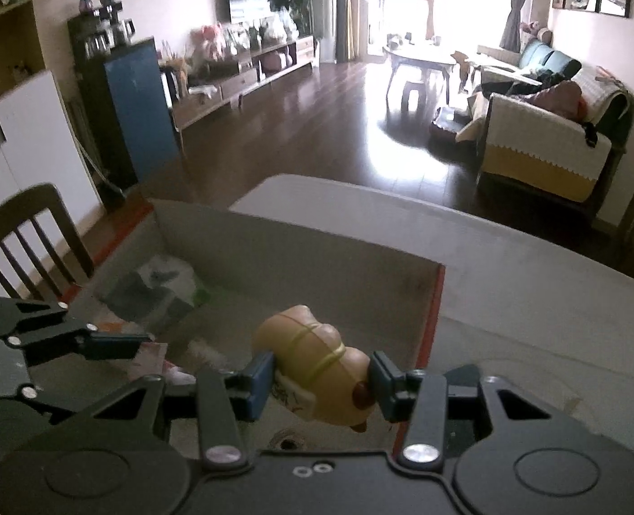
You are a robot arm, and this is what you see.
How far does the surface at (302, 111) lie from the point of view of this shot, in feet? About 8.7 ft
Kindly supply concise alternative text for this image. A black gripper grasps a small tan object over an open box on a table in a home.
depth of the surface at (516, 58)
Measure in feet. About 10.2 ft
How far is the surface at (443, 51) from me, looking through this camera, in feet? About 9.6 ft
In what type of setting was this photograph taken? The photograph was taken indoors, in what appears to be the living area of a home.
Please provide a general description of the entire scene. A black two-fingered gripper holds a small tan object with a yellowish band above an open, red-edged box that contains a few small items. The box rests on a pale table with a wooden chair to its left. Beyond it lies a living area with a dark, glossy floor, a sofa on the right, a low cabinet on the left and bright light entering at the back.
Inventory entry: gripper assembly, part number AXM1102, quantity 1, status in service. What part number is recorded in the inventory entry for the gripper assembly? AXM1102
depth of the box at (430, 327)
Measure in feet. About 0.6 ft
